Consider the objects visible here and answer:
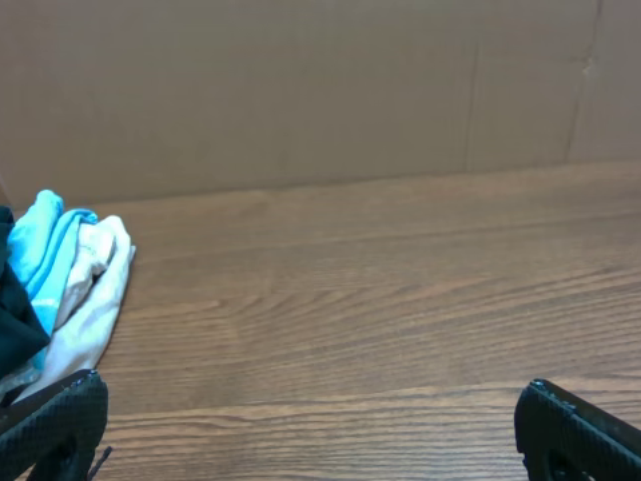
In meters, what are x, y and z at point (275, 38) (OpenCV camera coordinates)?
(-0.054, -0.242, 0.518)

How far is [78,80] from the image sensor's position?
1.765 ft

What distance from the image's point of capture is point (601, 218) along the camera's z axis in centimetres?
48.0

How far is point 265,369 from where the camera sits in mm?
323

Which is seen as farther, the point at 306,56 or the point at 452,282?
the point at 306,56

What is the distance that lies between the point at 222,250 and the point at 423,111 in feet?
1.045

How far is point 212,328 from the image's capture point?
0.367 m

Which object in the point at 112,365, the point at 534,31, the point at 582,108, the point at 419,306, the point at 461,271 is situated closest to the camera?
the point at 112,365

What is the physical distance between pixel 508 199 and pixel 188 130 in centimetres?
41.8

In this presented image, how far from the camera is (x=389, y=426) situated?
0.274m

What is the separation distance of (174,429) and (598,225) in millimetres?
458

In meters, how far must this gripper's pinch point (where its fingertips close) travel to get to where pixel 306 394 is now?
0.218

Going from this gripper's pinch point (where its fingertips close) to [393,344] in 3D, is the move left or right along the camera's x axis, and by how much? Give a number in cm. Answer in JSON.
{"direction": "right", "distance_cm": 5.8}

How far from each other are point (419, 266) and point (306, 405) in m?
0.191

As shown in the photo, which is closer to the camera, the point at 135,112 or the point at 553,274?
the point at 553,274

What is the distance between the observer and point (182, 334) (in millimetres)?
362

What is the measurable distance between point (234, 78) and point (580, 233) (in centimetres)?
43.6

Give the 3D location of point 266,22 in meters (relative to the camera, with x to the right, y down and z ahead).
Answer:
(-0.064, -0.257, 0.509)

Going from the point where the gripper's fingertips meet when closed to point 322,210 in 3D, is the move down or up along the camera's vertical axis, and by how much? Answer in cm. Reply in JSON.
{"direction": "up", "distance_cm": 7.2}

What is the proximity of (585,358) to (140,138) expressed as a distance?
0.553 metres

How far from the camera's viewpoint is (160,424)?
0.286 metres

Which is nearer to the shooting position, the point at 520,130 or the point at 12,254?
the point at 12,254

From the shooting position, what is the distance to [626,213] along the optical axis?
0.484m

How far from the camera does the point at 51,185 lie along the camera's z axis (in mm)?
610

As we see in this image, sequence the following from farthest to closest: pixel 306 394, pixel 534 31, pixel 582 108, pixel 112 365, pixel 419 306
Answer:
pixel 582 108 > pixel 534 31 > pixel 419 306 > pixel 112 365 > pixel 306 394

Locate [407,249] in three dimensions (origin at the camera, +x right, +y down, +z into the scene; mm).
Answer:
(91, 9, 454)

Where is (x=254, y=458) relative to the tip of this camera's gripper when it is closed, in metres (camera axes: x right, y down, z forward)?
(-0.038, 0.098, 0.166)
